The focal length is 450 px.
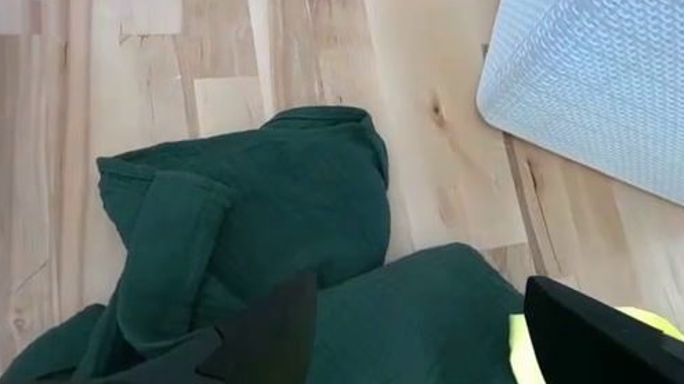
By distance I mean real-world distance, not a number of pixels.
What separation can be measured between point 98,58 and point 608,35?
30.8 centimetres

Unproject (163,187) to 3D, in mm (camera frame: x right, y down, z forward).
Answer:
(-101, -2, 266)

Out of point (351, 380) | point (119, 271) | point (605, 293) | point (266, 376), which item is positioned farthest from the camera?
point (605, 293)

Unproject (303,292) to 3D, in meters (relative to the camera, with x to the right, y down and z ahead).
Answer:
(-0.008, 0.021, 0.093)

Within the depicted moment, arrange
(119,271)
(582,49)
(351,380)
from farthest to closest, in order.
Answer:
(119,271) > (582,49) > (351,380)

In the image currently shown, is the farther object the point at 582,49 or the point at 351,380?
the point at 582,49

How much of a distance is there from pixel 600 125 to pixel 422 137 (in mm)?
121

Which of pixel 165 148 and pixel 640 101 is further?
pixel 165 148

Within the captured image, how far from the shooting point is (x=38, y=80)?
0.994 ft

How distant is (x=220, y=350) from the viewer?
0.067 meters

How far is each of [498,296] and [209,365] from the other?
222mm

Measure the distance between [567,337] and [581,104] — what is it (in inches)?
9.08

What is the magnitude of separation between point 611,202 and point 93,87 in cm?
38.9

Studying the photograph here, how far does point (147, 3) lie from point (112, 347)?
9.20 inches

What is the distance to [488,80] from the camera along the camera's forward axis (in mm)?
318

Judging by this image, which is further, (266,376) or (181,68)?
(181,68)

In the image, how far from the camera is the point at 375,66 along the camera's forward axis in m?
0.345

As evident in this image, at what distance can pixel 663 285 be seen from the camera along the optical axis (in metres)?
0.334

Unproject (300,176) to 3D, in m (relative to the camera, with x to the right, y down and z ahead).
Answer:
(-0.026, -0.010, 0.295)

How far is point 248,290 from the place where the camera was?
26.8cm

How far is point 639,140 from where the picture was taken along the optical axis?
0.280 meters

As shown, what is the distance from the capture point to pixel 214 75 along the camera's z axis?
32.3 cm

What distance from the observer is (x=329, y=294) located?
0.227 metres
